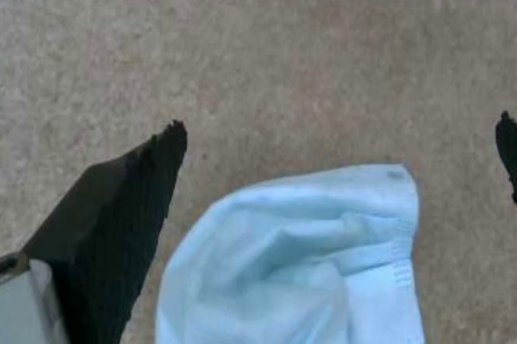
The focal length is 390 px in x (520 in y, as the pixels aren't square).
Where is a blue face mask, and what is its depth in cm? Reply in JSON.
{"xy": [286, 287], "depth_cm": 14.4}
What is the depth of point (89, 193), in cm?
8.2
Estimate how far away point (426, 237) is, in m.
0.186
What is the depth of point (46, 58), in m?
0.180
